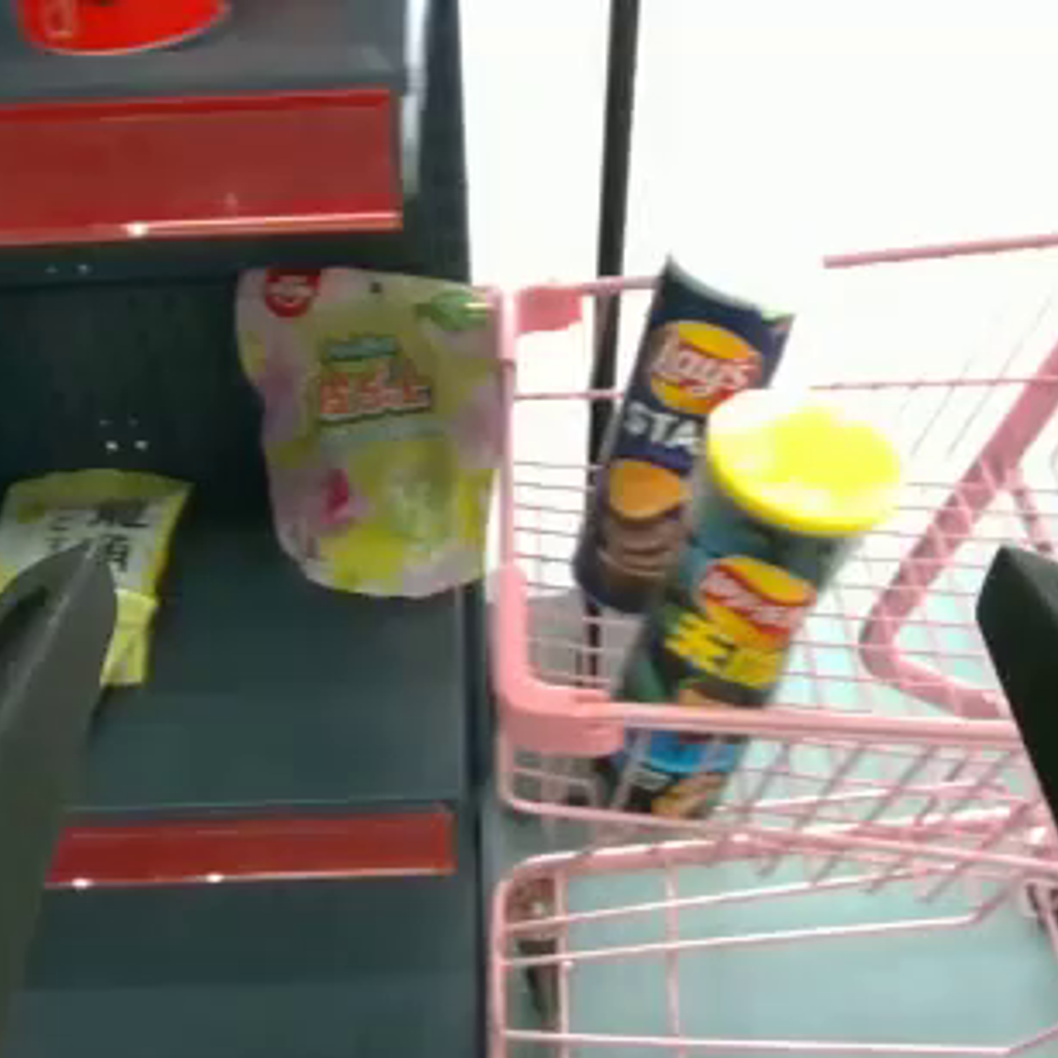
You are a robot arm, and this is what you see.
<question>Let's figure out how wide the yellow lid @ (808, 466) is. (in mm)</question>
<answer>68</answer>
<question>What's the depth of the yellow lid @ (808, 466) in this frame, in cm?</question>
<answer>39.0</answer>
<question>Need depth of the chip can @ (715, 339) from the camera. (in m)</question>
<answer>0.491</answer>
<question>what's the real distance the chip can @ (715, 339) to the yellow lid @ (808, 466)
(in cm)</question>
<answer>12.3</answer>
